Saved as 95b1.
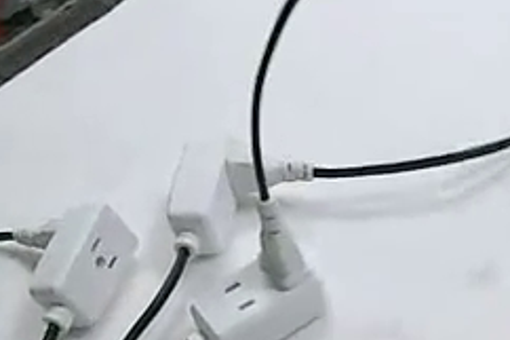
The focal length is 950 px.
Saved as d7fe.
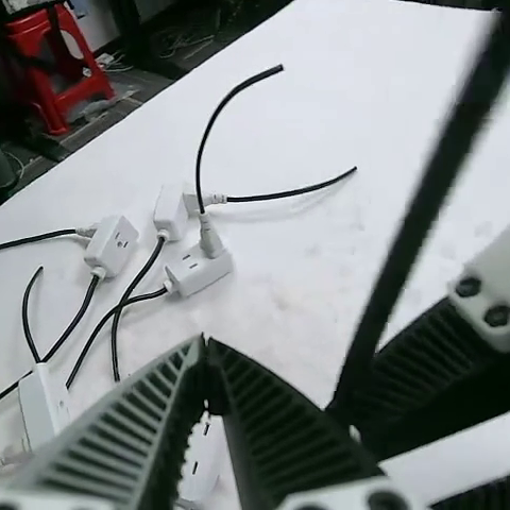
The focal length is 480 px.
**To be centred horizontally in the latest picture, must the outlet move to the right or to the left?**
right

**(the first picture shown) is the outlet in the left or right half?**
left

